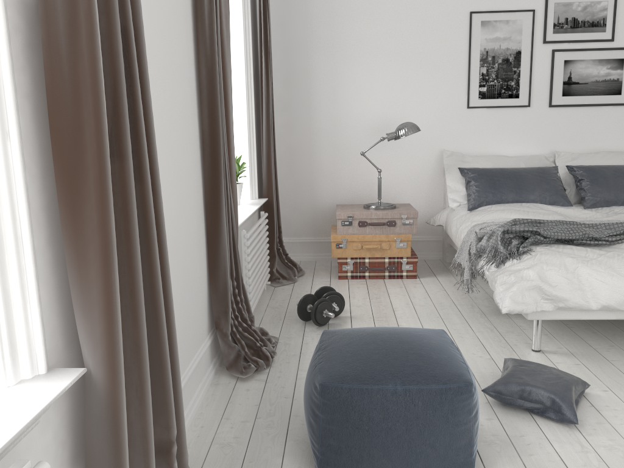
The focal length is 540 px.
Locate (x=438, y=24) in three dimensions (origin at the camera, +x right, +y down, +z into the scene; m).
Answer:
(1.10, -1.81, 4.68)

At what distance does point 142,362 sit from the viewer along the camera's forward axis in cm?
131

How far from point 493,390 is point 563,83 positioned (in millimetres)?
3428

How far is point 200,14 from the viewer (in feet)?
7.95

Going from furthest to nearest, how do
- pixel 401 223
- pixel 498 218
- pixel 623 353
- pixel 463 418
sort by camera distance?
pixel 401 223 → pixel 498 218 → pixel 623 353 → pixel 463 418

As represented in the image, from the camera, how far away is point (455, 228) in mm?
4149

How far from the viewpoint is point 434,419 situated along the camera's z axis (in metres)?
1.73

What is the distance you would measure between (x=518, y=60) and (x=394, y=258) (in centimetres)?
208

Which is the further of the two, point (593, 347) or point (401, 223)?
point (401, 223)

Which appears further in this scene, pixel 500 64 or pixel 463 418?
pixel 500 64

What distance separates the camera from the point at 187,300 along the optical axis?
2.29 m

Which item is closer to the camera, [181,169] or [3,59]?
[3,59]

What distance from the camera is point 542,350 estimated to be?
2.91 metres

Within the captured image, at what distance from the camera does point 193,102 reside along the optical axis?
2.43 metres

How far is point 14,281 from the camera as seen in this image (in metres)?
1.10

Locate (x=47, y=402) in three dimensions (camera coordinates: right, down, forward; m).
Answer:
(-0.51, 0.32, 1.03)

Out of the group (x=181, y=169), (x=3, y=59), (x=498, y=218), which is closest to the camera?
(x=3, y=59)

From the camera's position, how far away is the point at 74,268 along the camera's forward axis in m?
1.15

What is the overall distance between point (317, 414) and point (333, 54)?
3669 millimetres

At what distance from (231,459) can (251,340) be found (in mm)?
839

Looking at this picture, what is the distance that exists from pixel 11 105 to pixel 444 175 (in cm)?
422

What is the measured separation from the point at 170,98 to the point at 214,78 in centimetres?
46

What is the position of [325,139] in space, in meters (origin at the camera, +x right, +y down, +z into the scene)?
(0.12, -0.85, 4.90)
